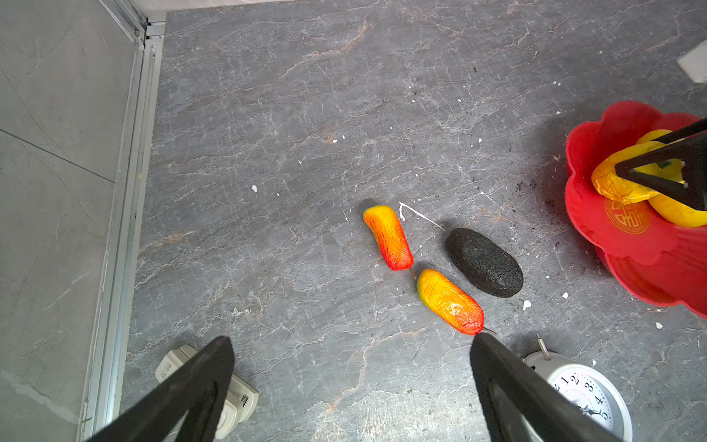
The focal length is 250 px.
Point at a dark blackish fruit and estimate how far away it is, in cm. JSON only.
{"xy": [489, 267], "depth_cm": 27.4}
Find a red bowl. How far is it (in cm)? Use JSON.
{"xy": [644, 261], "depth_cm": 30.7}
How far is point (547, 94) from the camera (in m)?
0.393
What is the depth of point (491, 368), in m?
0.084
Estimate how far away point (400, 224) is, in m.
0.303
